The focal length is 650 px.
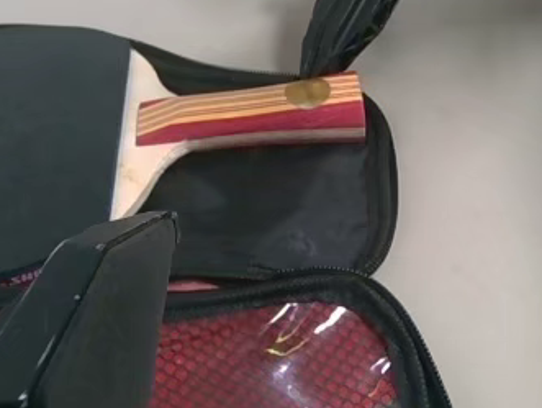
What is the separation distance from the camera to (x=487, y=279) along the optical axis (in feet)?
0.80

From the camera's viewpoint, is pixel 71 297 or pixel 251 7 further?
pixel 251 7

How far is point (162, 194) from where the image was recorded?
0.27 metres

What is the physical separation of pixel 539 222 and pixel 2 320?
0.23 metres

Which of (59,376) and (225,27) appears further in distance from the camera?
(225,27)

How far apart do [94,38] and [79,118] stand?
0.05 m

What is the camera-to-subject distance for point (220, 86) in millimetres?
304

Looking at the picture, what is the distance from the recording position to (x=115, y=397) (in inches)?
3.04

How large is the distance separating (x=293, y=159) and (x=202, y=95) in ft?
0.16

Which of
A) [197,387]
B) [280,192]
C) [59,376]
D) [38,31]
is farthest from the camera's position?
[38,31]

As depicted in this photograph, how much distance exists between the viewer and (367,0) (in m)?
0.28

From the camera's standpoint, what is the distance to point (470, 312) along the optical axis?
9.24 inches

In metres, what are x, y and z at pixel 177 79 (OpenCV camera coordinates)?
(-0.043, -0.058, 0.309)

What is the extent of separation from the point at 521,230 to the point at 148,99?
17.0cm

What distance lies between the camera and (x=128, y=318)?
0.270 ft

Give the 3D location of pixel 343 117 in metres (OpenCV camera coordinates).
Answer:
(0.030, -0.036, 0.271)

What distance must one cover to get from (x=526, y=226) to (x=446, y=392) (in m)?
0.08

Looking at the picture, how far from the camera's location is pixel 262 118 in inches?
10.85

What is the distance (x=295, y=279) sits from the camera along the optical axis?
0.767 ft

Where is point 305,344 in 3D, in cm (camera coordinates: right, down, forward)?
(1.2, 4.7, 22.3)

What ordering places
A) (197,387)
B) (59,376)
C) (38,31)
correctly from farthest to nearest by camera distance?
(38,31) > (197,387) > (59,376)

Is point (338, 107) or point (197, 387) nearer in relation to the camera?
point (197, 387)
